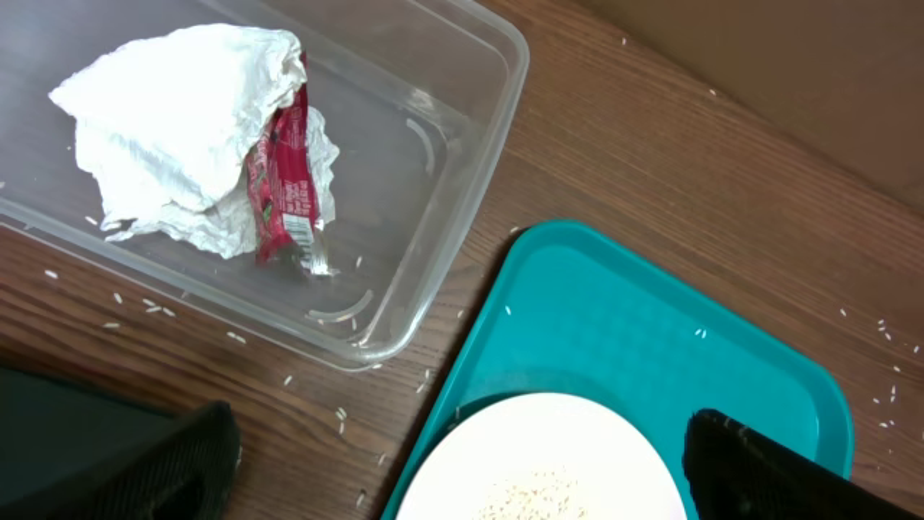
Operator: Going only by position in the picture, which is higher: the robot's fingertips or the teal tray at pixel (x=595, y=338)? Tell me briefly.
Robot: The teal tray at pixel (x=595, y=338) is higher in the picture.
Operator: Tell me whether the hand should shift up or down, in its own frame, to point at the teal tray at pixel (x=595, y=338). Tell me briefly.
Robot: Shift down.
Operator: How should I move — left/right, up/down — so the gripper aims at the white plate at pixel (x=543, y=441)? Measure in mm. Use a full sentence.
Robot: To aim the arm at the white plate, jog it 50 mm right and 154 mm down.
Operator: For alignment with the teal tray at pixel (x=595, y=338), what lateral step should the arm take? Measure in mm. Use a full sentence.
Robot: The sideways correction needed to align the end effector with the teal tray is 92 mm right.
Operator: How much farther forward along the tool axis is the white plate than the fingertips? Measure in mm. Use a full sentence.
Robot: The white plate lies ahead of the gripper tips, along the gripper axis, by 139 mm.
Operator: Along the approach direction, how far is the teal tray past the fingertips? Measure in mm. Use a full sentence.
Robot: For the fingertips to be even with the teal tray, the arm must advance 199 mm.
